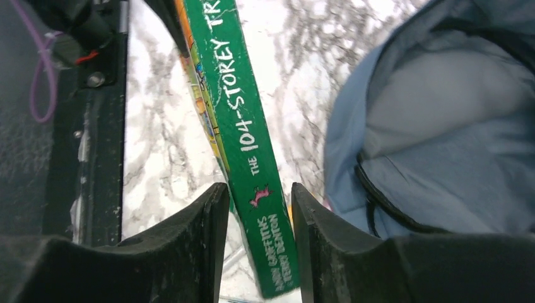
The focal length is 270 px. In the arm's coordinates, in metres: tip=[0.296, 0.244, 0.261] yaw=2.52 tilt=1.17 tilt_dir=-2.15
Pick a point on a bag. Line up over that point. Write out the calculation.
Bag: at (429, 159)
Going straight down, the gripper lands at: (259, 188)
Error right in the image ≈ 0.173 m
Error up in the image ≈ 0.057 m
Image right, in the arm's axes = (cos(yaw), sin(yaw)) = (cos(2.52), sin(2.52)) = (-0.813, 0.582)
Image up, in the arm's axes = (-sin(yaw), cos(yaw)) = (-0.582, -0.813)
Move = error right × image right + error up × image up = 0.173 × (-0.813, 0.582) + 0.057 × (-0.582, -0.813) = (-0.174, 0.054) m
Goal = tip + move = (0.296, 0.244) + (-0.174, 0.054) = (0.122, 0.298) m
Length of the move = √((-0.174)² + 0.054²) = 0.182 m
Lined up before moving (within 0.02 m)? 0.182 ≥ 0.02, so no
